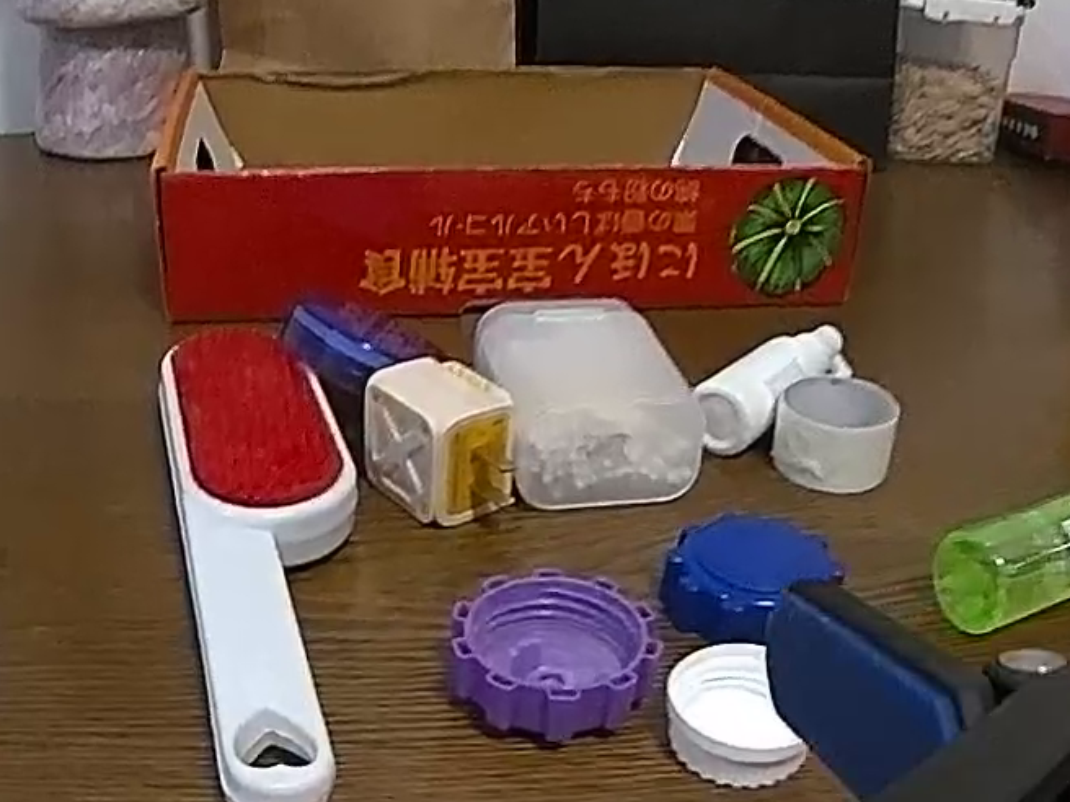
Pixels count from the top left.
<question>If your gaze crosses the photo side to side and lands on the purple lid @ (553, 656) earlier than the white spray nozzle, which edge is it heading toward, right or left?
A) right
B) left</question>
<answer>A</answer>
<question>Which appears later when sweeping across the photo from right to left, the white spray nozzle or the green spray bottle @ (1067, 550)?
A) the white spray nozzle
B) the green spray bottle</question>
<answer>A</answer>
<question>If the green spray bottle @ (1067, 550) slides left in the image, does the sideways gap between it and the blue lid @ (749, 574) get smaller?
A) yes
B) no</question>
<answer>A</answer>
<question>If the image were mistakenly rotated a full 360 degrees, which side of centre would the blue lid @ (749, 574) land on, left or right?
A) right
B) left</question>
<answer>A</answer>
<question>Reading the scene left to right like a line of text, which comes first, the purple lid @ (553, 656) or the white cap @ (733, 713)?
A) the white cap
B) the purple lid</question>
<answer>B</answer>
